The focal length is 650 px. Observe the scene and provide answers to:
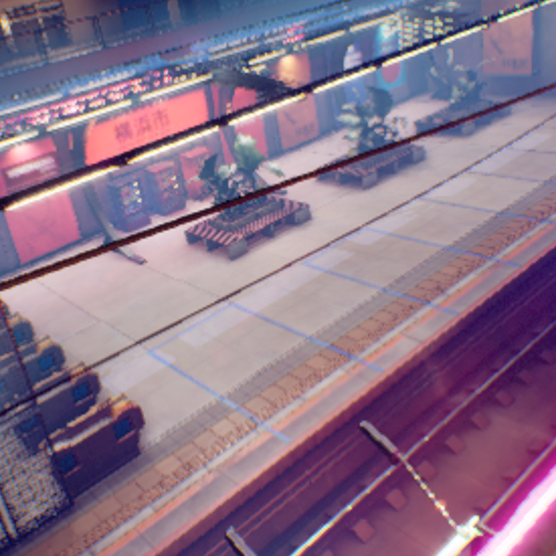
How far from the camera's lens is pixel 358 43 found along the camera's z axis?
3364 centimetres

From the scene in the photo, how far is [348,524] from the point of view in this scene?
1337cm

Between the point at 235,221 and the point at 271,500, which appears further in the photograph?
the point at 235,221

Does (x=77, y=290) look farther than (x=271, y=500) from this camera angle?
Yes

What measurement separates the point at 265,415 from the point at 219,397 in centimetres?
140

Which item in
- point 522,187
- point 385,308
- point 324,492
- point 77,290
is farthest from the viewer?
point 522,187

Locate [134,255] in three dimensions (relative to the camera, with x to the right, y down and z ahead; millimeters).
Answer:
(-5373, -896, 23462)

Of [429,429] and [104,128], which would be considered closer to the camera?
[429,429]

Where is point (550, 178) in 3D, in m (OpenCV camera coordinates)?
(9.66, -3.69, 24.20)

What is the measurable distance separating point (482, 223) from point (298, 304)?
7.19m

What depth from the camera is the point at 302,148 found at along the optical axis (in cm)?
3263

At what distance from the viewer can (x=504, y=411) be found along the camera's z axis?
1577 cm

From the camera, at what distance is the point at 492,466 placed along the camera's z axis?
14.4 meters

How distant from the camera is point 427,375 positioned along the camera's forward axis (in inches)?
645

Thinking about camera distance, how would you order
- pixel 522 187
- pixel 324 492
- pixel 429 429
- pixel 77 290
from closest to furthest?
pixel 324 492 < pixel 429 429 < pixel 77 290 < pixel 522 187

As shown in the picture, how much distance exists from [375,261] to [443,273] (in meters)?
2.18

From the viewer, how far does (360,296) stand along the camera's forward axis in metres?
18.7

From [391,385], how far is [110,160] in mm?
8675

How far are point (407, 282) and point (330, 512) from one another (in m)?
7.65

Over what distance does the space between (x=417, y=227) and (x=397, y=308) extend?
517 cm

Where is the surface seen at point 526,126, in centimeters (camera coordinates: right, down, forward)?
(1100, -696, 2991)

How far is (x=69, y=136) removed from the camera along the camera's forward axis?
23854 mm

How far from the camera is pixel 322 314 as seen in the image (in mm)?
18181
